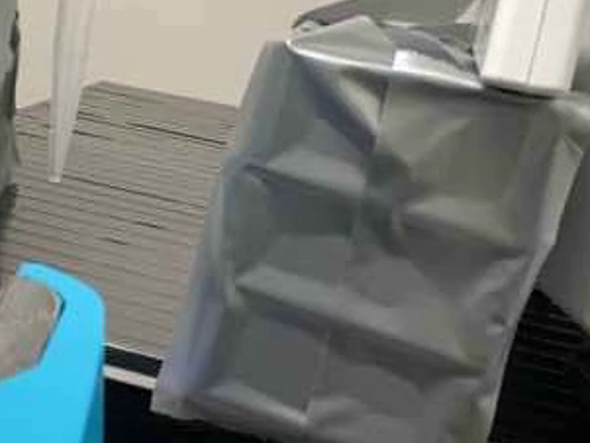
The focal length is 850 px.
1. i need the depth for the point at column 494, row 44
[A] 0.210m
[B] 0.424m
[A]
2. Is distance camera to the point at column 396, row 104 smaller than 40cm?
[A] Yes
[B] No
[A]
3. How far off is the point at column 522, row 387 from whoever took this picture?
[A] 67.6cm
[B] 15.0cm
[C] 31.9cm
[C]
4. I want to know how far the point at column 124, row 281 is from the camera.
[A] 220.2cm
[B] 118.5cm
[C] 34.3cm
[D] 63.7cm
[C]
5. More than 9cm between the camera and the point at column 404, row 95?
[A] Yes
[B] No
[A]
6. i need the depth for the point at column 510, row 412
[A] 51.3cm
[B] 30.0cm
[B]
